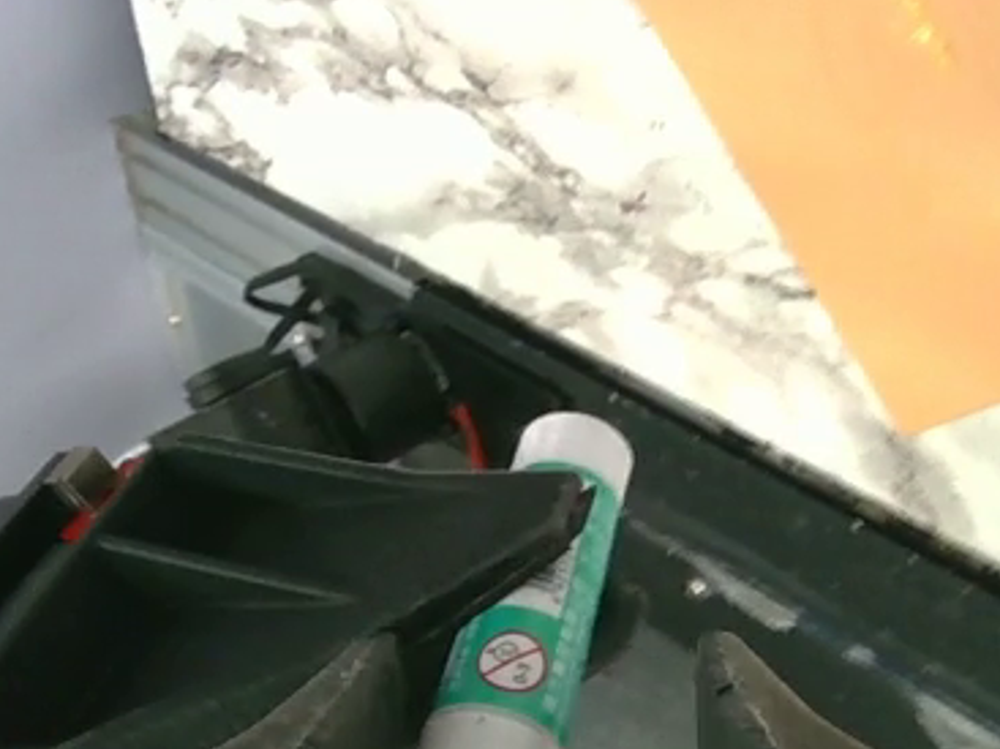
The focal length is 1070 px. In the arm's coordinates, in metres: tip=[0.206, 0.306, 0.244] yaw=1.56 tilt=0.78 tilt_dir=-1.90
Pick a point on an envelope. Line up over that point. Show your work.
Envelope: at (881, 102)
Spot straight below the gripper: (546, 654)
Error right in the image ≈ -0.084 m, after correcting for the viewing angle (in raw pixels, the point is right of the landing spot)
Error up in the image ≈ 0.010 m
Image right, in the arm's axes = (cos(yaw), sin(yaw)) = (cos(1.56), sin(1.56)) = (0.011, 1.000)
Image up, in the arm's axes = (-sin(yaw), cos(yaw)) = (-1.000, 0.011)
Move = error right × image right + error up × image up = -0.084 × (0.011, 1.000) + 0.010 × (-1.000, 0.011) = (-0.011, -0.084) m
Goal = tip + move = (0.206, 0.306) + (-0.011, -0.084) = (0.195, 0.222) m
Length of the move = √((-0.011)² + (-0.084)²) = 0.085 m
Lined up before the move (within 0.02 m)? 0.085 ≥ 0.02, so no
